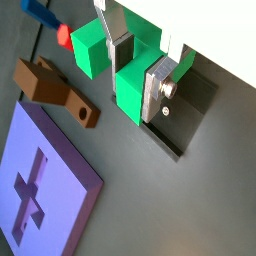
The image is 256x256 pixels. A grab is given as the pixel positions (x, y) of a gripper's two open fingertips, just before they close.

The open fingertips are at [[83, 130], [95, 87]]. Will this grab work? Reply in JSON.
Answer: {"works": false, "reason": "off_balance"}

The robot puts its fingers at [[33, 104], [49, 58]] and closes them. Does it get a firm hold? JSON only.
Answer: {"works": true}

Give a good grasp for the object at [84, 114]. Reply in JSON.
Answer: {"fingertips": [[35, 106], [47, 58]]}

